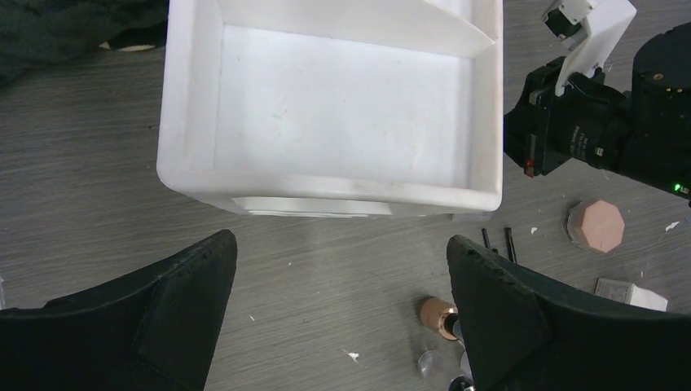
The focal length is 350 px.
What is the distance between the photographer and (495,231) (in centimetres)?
44.8

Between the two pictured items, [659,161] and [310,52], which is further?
[659,161]

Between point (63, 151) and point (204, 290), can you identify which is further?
point (63, 151)

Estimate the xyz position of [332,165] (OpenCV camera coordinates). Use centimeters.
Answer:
(-0.7, -1.8, 19.8)

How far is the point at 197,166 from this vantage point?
0.501 feet

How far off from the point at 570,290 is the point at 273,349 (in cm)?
35.4

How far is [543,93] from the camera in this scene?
29.1cm

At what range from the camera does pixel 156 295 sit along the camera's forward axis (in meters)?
0.085

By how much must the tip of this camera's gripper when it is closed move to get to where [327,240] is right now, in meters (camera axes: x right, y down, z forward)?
(-0.017, 0.031, 0.253)

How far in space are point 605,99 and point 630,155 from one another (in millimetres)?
50

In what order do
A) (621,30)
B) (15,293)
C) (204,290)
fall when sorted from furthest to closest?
(15,293)
(621,30)
(204,290)

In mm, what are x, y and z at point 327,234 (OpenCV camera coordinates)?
(-21, 41, 403)

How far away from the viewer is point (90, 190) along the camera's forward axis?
0.355m

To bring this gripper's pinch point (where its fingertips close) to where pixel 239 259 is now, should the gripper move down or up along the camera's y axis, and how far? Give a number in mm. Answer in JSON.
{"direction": "down", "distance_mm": 49}

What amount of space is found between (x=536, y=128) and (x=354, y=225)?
210mm

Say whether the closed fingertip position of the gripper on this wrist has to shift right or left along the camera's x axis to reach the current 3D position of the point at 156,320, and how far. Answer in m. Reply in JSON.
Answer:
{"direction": "left", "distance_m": 0.044}

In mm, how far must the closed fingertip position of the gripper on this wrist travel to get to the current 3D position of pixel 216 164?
79

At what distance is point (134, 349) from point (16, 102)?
1.344 ft

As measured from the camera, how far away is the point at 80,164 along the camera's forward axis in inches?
13.96

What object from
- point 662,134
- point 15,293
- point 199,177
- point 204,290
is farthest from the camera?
point 15,293

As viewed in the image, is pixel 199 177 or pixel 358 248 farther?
pixel 358 248

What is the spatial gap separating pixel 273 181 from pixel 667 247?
0.618 metres

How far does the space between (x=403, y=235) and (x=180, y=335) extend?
1.129 ft

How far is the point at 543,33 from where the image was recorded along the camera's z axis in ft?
1.600

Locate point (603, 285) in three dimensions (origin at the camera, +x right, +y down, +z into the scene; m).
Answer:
(0.344, 0.117, 0.464)

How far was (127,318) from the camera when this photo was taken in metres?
0.074

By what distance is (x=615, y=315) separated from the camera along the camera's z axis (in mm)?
61
